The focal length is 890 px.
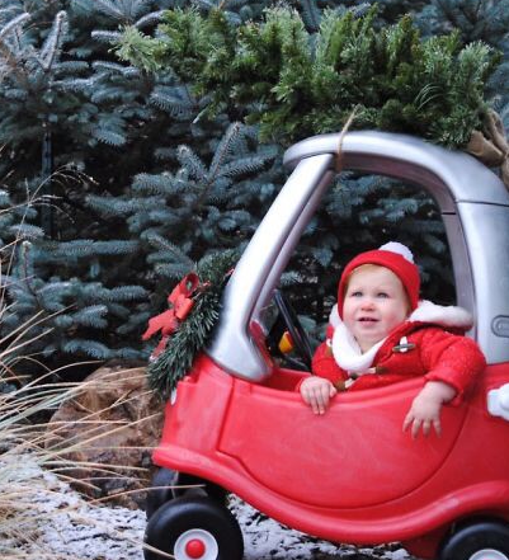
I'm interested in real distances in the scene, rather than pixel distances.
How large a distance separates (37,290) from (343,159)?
1.35 m

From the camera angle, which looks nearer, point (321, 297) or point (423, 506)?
point (423, 506)

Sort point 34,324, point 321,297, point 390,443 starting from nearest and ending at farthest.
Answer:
point 390,443
point 34,324
point 321,297

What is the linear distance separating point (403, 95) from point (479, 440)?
31.9 inches

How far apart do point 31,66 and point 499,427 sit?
6.74 feet

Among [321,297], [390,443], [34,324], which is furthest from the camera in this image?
[321,297]

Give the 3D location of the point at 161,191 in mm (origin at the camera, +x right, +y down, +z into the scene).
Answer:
(-320, -307, 3068)

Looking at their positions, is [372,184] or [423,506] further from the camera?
[372,184]

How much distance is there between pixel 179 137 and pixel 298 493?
1.81m

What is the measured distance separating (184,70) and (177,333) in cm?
67

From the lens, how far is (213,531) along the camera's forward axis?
6.91 ft

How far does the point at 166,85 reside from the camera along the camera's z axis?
323 centimetres

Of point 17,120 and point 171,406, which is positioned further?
point 17,120

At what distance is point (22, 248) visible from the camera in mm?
2980

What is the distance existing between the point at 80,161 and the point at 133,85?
40 centimetres

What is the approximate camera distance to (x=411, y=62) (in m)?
2.04

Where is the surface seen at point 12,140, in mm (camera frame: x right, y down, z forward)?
(-921, -532, 3390)

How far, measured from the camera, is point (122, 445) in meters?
3.05

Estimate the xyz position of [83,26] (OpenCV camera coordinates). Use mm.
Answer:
(-663, -982, 3422)

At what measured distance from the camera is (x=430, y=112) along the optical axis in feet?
6.69

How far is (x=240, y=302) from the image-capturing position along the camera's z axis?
214 cm

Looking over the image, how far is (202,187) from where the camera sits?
3029 millimetres

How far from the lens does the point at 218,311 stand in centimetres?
217
